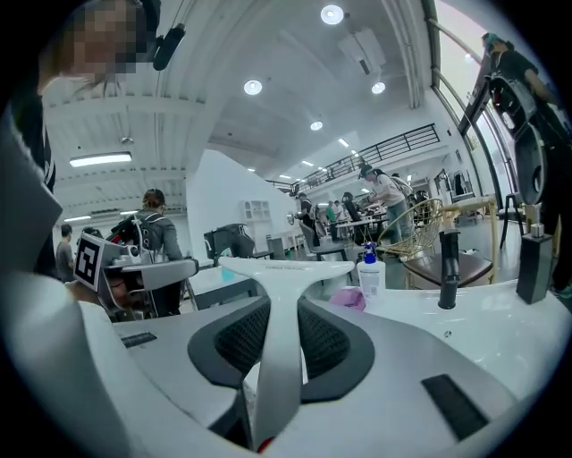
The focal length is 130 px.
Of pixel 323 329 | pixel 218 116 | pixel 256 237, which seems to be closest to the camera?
pixel 323 329

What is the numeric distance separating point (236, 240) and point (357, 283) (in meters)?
1.974

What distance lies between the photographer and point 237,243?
2274 millimetres

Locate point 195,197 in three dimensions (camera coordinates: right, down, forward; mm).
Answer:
(-1984, -646, 2550)

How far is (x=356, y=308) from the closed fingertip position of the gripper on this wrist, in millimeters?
313

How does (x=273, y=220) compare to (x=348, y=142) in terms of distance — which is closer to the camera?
(x=273, y=220)

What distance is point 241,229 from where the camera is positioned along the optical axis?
2553mm

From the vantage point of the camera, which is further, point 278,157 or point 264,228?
point 278,157

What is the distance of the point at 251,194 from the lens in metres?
3.916

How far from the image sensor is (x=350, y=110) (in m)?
4.346

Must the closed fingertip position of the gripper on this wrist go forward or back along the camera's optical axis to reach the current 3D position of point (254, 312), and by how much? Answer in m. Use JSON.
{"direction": "back", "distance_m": 0.024}

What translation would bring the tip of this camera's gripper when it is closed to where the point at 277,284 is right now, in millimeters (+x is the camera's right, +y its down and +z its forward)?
(-1, -3, 3)

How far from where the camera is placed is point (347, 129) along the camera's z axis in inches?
199.19

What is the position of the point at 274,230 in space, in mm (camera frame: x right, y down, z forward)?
(-376, 107, 4235)

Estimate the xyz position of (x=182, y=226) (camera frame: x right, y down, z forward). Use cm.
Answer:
(-357.5, -0.7, 394.3)

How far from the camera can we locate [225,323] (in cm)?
6.5

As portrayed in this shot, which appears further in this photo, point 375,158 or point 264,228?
point 375,158

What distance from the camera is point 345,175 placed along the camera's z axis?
522.0 cm

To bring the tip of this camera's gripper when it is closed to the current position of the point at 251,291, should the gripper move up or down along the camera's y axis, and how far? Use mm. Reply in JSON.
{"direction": "down", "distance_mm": 386}

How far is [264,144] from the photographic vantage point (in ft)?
20.838

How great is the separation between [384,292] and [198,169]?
12.241 ft

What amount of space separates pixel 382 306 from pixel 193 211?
3.147 metres

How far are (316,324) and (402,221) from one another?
2052mm

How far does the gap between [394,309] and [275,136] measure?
741.6 centimetres

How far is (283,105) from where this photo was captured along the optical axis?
4076mm

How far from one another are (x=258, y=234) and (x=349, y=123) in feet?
20.343

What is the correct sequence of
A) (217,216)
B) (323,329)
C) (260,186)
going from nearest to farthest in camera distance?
(323,329)
(217,216)
(260,186)
